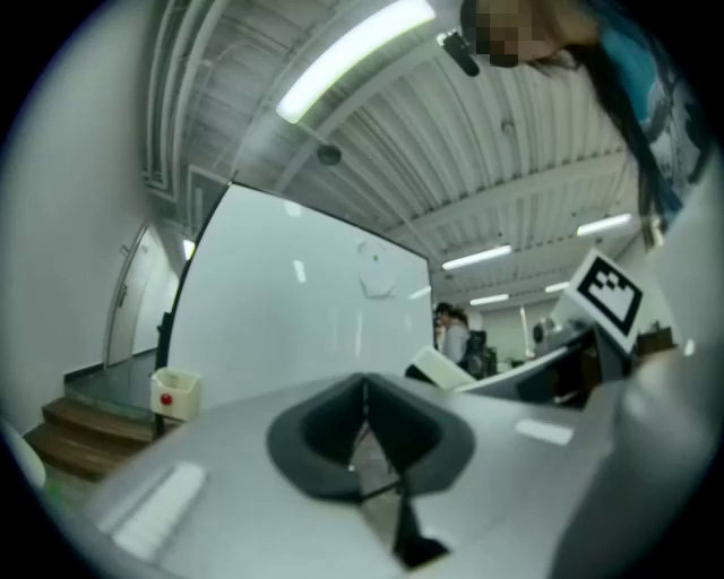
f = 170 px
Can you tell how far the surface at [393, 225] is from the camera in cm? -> 254.2 cm
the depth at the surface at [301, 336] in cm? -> 58.0 cm
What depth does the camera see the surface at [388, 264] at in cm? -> 91.2 cm
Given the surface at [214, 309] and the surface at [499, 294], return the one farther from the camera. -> the surface at [499, 294]
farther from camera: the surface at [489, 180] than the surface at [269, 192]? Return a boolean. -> true
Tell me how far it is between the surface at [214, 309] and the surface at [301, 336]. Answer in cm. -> 30.9 cm
